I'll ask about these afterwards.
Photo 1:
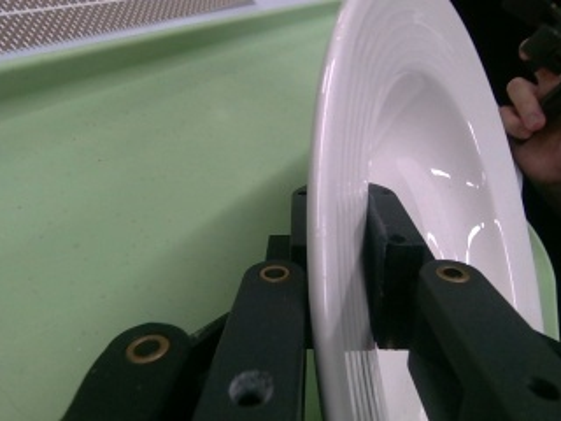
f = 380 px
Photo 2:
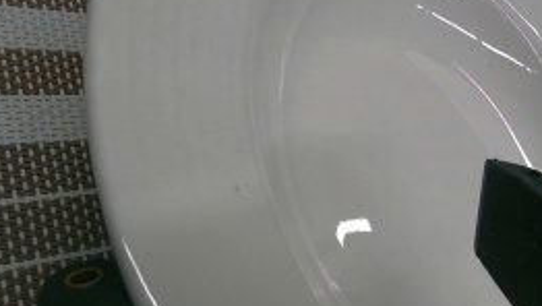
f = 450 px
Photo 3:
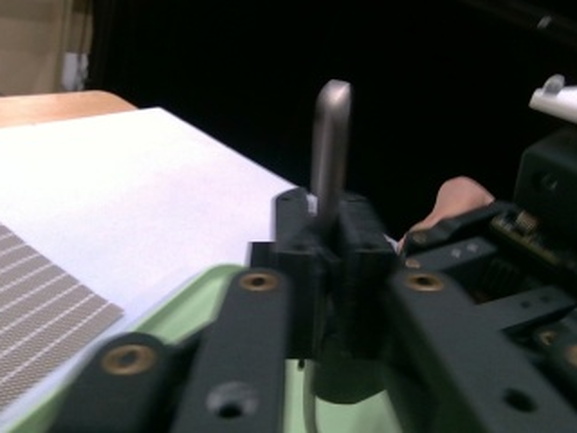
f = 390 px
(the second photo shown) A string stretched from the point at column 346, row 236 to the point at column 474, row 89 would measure 4 in.
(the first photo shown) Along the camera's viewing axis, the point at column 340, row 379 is 3 in out.
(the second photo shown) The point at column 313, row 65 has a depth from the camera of 5 in.
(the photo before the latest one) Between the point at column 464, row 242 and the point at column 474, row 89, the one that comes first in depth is the point at column 464, row 242.
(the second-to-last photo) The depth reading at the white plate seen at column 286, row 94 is 5 in.
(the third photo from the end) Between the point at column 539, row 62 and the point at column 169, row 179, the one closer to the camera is the point at column 169, row 179.
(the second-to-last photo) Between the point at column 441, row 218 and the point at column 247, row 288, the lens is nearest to the point at column 247, row 288.
